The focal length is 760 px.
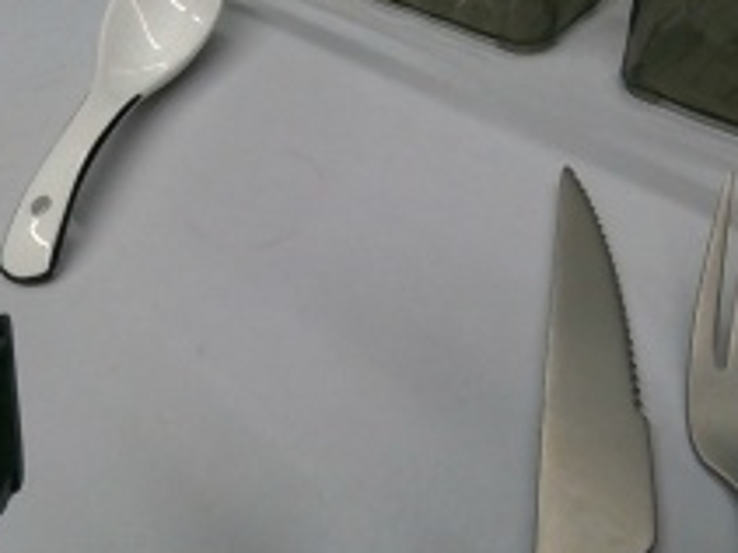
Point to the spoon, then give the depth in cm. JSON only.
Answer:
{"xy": [120, 89], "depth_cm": 23.4}

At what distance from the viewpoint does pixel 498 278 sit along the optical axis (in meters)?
0.182

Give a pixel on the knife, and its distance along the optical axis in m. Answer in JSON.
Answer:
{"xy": [585, 456], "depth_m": 0.149}

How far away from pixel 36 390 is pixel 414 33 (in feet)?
0.528

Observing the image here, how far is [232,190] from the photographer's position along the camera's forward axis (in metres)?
0.211

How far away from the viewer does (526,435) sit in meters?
0.156

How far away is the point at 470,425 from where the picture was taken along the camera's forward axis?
15.8 cm

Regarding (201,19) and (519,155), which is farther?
(201,19)

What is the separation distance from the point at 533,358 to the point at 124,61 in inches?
6.48

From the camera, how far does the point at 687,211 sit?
0.190 metres

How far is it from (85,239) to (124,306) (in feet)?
0.097

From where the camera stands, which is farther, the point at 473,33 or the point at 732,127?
the point at 473,33

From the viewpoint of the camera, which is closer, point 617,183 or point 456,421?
point 456,421

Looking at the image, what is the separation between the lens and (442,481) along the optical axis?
0.494ft

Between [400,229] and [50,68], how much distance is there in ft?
0.499

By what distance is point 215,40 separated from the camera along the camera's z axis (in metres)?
0.262

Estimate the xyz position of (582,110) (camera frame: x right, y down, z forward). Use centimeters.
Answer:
(5.9, -4.6, 21.8)

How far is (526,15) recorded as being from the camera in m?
0.230

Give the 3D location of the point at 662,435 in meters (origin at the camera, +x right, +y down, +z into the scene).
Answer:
(0.057, 0.031, 0.153)
